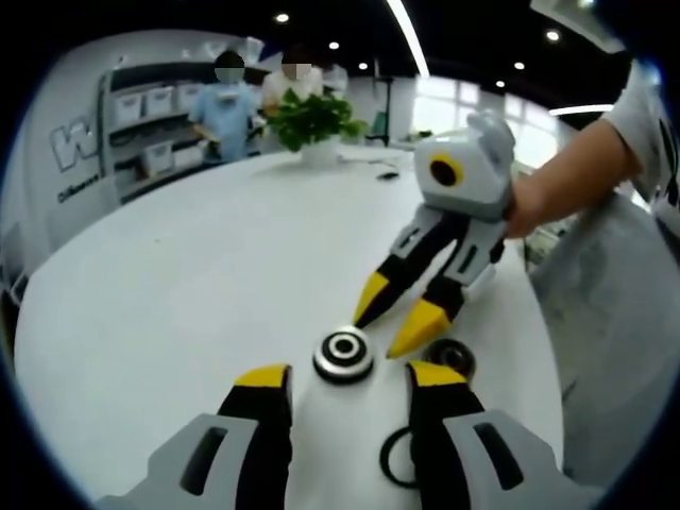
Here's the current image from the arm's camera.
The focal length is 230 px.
- From the camera's viewpoint, is the spot at (185, 368) closer in than the spot at (197, 289)? True or false?
- true
- need distance the spot at (197, 289) to the spot at (196, 364)
In cm, please. Tell me briefly.
- Somewhere around 10.1 centimeters.
- How far is the spot at (262, 337) from me, looking through this camera (cm)? Tell me briefly.
- The spot at (262, 337) sits about 17.1 centimeters away.
- Tell me which of the spot at (197, 296) and the spot at (196, 364) is more distant from the lens. Tell me briefly.
- The spot at (197, 296) is further.
- what depth is the spot at (299, 108) at
In cm, please. Tell me briefly.
- It's about 63.0 centimeters away.
- how about the spot at (492, 304), is it farther than 40 centimeters from the camera
True or false?
- false
